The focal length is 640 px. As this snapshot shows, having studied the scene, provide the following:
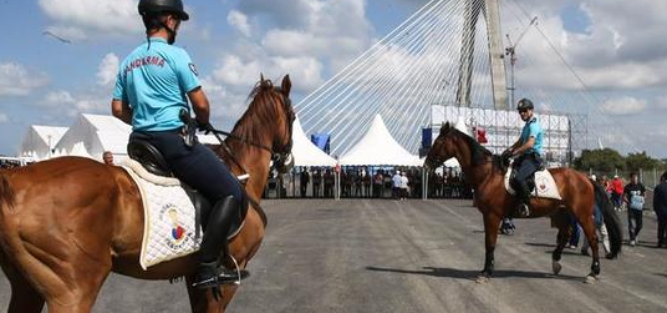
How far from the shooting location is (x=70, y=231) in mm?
3458

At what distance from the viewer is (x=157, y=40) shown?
4193mm

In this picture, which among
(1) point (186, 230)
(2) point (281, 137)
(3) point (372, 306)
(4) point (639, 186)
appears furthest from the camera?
(4) point (639, 186)

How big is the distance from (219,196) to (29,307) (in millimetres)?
1261

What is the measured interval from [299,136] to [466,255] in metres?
20.6

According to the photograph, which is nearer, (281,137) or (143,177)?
(143,177)

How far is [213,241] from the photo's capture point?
4085mm

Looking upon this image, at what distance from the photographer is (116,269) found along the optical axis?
3941mm

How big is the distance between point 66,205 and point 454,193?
3433cm

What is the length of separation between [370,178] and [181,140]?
3256 cm

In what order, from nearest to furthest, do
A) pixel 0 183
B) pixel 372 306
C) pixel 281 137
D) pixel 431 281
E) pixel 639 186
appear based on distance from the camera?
pixel 0 183
pixel 281 137
pixel 372 306
pixel 431 281
pixel 639 186

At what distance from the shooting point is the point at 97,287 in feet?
11.8

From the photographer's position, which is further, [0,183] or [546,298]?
[546,298]

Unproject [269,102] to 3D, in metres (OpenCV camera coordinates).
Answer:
(-0.50, -0.42, 5.10)

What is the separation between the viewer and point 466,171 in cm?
971

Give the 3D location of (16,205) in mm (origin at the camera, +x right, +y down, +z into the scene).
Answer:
(-1616, 249, 3385)

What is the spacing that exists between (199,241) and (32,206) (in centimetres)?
104

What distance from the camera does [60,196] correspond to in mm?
3484

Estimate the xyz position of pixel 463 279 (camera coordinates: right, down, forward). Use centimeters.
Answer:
(185, 175, 904)

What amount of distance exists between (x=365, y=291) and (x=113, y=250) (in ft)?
15.7

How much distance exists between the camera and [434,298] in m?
7.65

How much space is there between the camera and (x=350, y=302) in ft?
24.4
